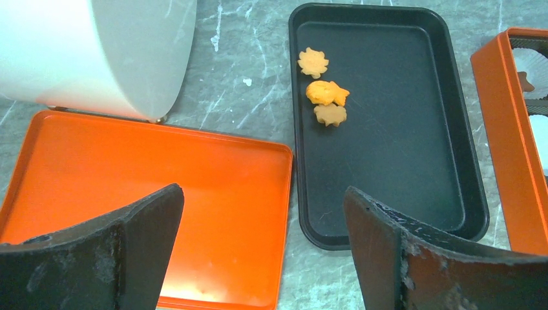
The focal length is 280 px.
Query: The gripper must shift which way to line up with the black baking tray located at [398, 152], left or right?
Result: Right
Query: left or right of the jaws: the orange tray located at [516, 161]
Result: Right
Query: What's the approach distance from the fingertips to the black baking tray located at [398, 152]?
Result: 16.7 cm
